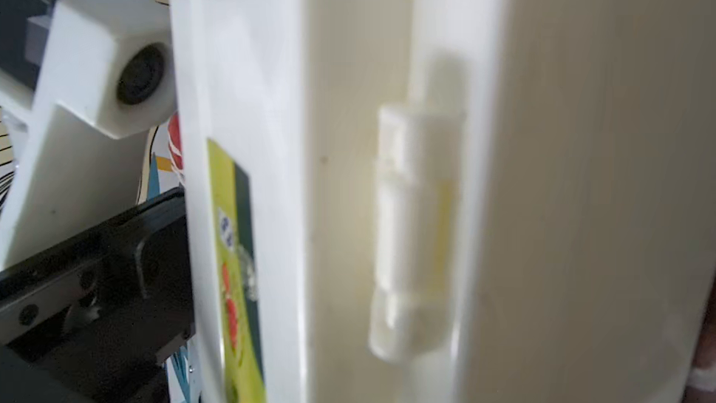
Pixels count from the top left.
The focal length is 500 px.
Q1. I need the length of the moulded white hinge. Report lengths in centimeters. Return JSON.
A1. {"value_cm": 3.1}

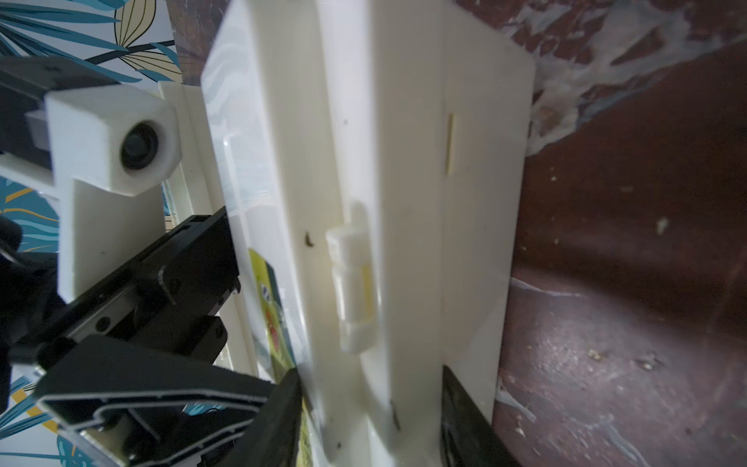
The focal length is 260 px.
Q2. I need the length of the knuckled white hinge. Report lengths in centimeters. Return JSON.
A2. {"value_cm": 3.3}

